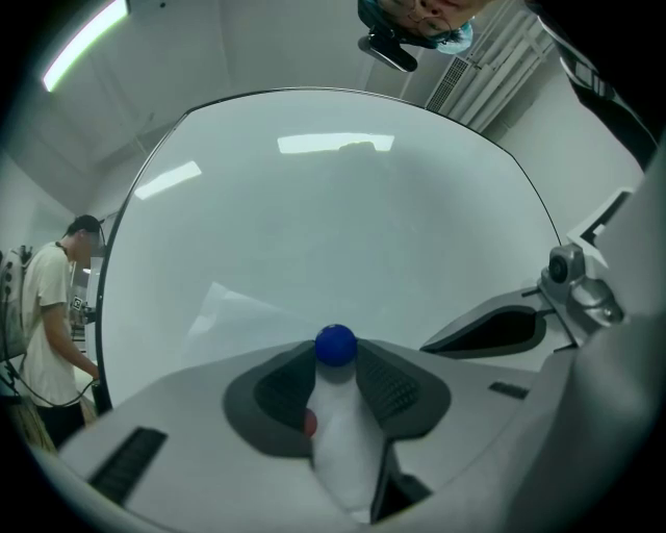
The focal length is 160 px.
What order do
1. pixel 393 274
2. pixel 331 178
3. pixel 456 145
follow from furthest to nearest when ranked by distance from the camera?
pixel 456 145 > pixel 331 178 > pixel 393 274

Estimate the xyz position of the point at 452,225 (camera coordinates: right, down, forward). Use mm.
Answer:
(136, -47, 152)

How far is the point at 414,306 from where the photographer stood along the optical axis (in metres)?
0.118

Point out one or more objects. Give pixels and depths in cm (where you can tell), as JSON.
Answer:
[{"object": "blue knob", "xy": [335, 346], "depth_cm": 9.9}, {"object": "strip light", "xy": [83, 47]}]

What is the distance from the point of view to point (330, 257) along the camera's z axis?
0.123m

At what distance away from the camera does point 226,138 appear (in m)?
0.160

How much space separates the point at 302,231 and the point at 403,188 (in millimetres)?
124

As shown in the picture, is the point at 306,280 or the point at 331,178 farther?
the point at 331,178

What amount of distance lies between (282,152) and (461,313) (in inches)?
10.12

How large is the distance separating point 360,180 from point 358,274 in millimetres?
103

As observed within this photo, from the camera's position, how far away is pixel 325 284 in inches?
4.57

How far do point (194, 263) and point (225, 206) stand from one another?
60 mm

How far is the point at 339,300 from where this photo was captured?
4.48 inches

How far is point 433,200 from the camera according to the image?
160 millimetres

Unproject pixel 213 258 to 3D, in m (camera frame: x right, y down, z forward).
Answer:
(-0.099, -0.006, 0.112)

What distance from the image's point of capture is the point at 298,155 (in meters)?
0.157

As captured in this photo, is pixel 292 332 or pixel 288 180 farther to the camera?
pixel 288 180

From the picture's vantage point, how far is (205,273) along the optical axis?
10.7 cm
